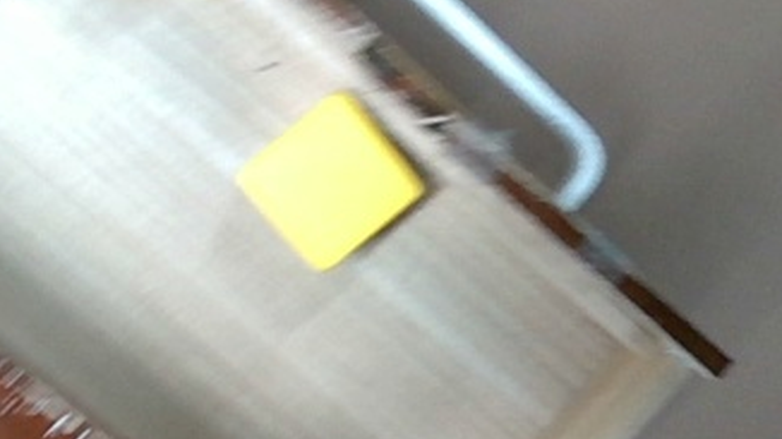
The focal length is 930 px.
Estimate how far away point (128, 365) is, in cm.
39.3
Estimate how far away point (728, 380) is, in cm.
54.6
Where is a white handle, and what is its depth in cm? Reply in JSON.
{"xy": [581, 178], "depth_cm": 42.6}
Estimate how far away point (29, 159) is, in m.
0.37
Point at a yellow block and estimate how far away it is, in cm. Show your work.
Pixel: (332, 181)
Edge pixels: (276, 227), (385, 136)
Size in pixels = √((385 − 276)² + (227 − 136)²) = 142 px
Real size ≈ 5.8 cm
Distance from the camera = focal length × real size ÷ size in pixels = 930 × 5.8 ÷ 142 = 38.0 cm
